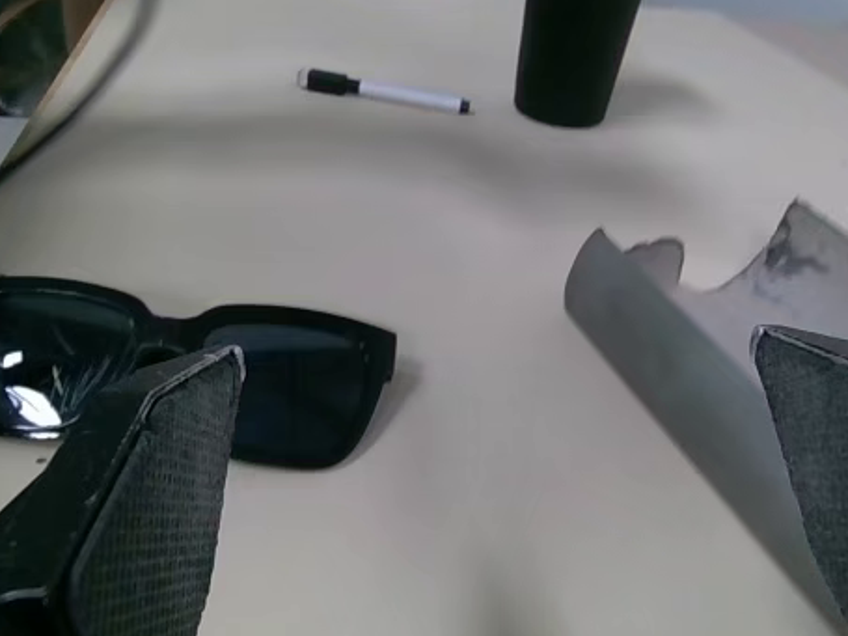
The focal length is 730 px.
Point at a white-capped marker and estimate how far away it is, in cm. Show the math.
Location: (384, 94)
Endpoints: (298, 78), (471, 106)
Size in the image = √((471 − 298)² + (106 − 78)²) = 175 px
Physical size ≈ 11.3 cm
Depth = focal length × physical size / size in the image = 730 × 11.3 / 175 = 47.1 cm
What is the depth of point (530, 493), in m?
0.217
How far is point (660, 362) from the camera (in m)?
0.247
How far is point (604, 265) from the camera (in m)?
0.270
